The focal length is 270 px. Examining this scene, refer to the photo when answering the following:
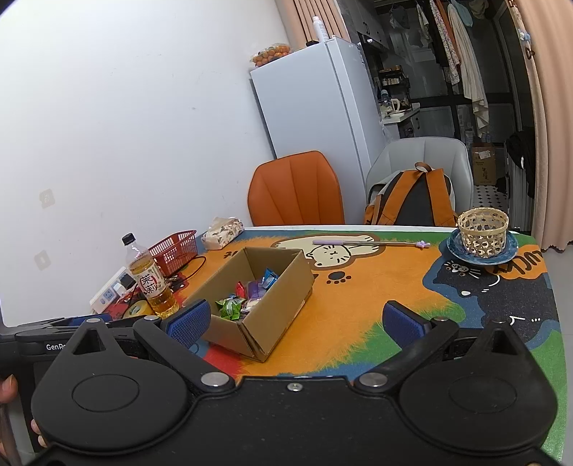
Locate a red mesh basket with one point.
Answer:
(173, 251)

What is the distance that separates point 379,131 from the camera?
4.721ft

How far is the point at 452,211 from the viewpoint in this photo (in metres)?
0.751

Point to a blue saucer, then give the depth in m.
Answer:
(456, 248), 0.463 m

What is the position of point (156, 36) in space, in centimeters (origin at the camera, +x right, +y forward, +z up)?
(-59.0, 86.2, 87.6)

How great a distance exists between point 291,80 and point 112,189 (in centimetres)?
97.5

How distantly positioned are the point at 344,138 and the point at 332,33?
797mm

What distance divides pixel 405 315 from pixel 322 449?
0.080m

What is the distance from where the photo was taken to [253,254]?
57.7 cm

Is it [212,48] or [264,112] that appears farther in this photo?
[264,112]

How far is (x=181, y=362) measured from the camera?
6.2 centimetres

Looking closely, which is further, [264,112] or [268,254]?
[264,112]

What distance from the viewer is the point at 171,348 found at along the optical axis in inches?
2.69

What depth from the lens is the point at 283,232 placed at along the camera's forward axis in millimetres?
868

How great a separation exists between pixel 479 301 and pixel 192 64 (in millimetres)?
1373

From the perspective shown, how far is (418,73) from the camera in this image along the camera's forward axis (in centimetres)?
255.8

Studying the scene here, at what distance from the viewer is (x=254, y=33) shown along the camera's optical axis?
133.0cm

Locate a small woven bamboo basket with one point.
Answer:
[483,231]

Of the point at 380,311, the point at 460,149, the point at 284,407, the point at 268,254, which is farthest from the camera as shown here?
the point at 460,149

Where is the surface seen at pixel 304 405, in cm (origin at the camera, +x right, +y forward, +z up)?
(0.4, 4.8, -3.6)
